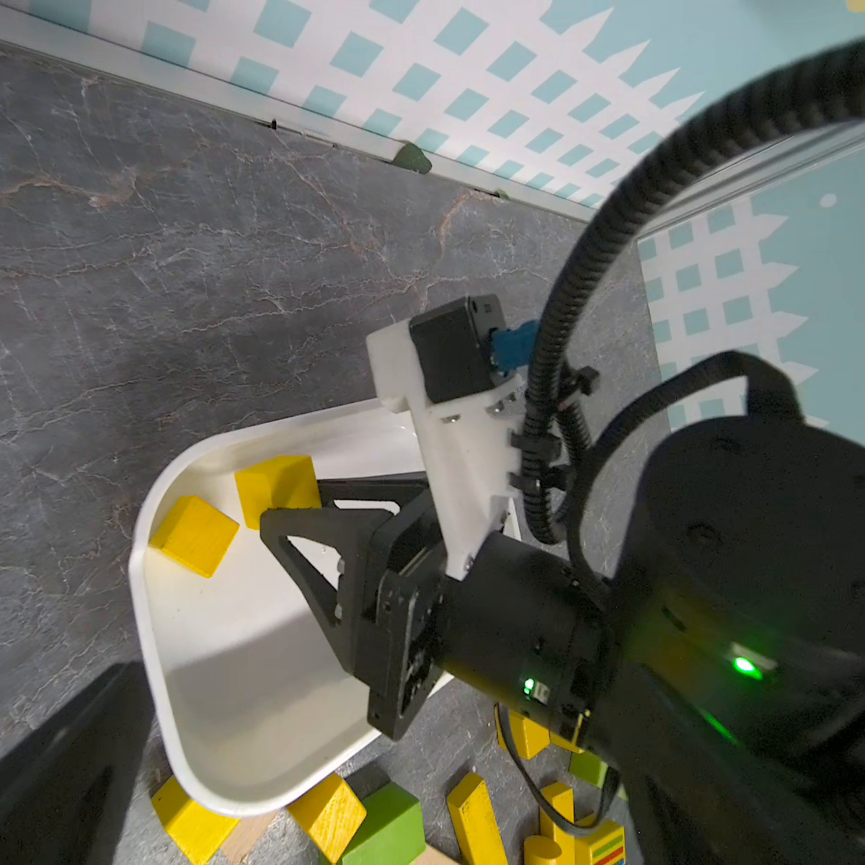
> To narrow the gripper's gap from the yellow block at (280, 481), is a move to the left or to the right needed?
left
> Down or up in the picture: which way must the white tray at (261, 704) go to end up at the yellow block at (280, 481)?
up
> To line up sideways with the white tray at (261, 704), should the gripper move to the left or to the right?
left
